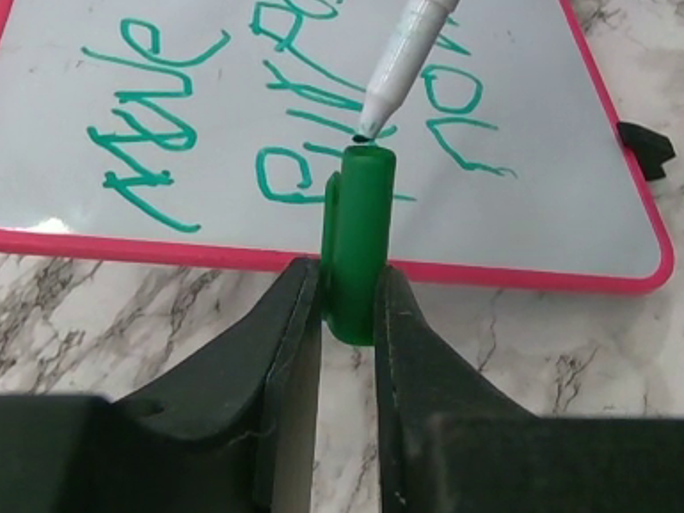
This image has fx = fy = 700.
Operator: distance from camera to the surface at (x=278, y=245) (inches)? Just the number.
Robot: 9.5
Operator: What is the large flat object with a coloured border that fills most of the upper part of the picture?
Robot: A whiteboard
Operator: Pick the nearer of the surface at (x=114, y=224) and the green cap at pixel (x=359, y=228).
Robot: green cap at pixel (x=359, y=228)
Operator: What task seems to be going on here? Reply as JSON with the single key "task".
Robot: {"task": "putting the cap on a marker or taking it off"}
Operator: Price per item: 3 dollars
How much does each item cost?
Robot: Each item costs 3 dollars.
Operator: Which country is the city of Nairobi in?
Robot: Kenya
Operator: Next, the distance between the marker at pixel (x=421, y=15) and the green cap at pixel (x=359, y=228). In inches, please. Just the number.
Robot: 1.7
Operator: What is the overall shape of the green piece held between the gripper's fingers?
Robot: Roughly cylindrical
